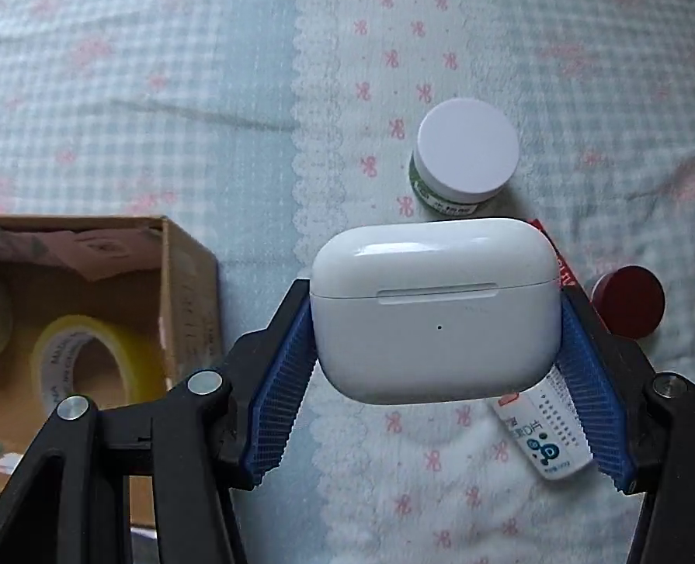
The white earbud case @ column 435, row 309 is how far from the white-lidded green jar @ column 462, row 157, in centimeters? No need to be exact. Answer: Approximately 21 cm.
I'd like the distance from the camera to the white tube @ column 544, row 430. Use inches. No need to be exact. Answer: I'd say 11 in.
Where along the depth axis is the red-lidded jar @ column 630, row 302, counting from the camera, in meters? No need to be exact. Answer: 0.28 m from the camera.
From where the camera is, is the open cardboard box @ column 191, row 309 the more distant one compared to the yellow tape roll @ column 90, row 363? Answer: no
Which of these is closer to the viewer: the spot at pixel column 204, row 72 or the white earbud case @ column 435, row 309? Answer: The white earbud case @ column 435, row 309 is closer to the camera.
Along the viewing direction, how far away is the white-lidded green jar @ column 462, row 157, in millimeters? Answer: It's 287 mm away.
